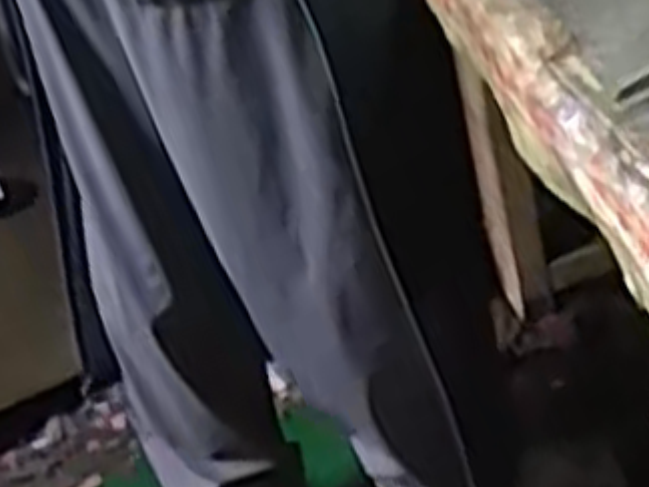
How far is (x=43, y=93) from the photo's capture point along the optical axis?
1230 millimetres

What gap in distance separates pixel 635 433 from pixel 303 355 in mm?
379

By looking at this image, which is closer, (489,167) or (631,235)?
(631,235)

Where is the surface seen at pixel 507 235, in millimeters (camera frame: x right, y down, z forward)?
(222, -10, 1802)

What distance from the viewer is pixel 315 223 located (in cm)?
120.8

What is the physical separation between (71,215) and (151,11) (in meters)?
0.320

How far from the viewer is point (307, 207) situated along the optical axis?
1212 mm

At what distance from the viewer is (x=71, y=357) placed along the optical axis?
1844mm

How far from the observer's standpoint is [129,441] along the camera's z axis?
1863mm

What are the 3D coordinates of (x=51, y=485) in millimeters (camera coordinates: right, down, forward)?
(-333, 298, 1889)

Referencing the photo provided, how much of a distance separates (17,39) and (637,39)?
0.497 metres

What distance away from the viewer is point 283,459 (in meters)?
1.445

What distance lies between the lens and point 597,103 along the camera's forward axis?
77.6 centimetres

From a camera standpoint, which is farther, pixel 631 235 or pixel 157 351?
pixel 157 351

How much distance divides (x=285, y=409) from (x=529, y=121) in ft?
3.786

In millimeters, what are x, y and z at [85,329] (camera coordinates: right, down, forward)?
(-236, 86, 1525)

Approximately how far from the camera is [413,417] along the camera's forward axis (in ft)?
4.383

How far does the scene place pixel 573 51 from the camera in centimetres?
85.1

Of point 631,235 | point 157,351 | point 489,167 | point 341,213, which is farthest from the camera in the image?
point 489,167

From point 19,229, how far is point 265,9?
2.282 ft

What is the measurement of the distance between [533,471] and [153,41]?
593 mm

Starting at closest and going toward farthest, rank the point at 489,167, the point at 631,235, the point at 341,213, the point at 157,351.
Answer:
1. the point at 631,235
2. the point at 341,213
3. the point at 157,351
4. the point at 489,167
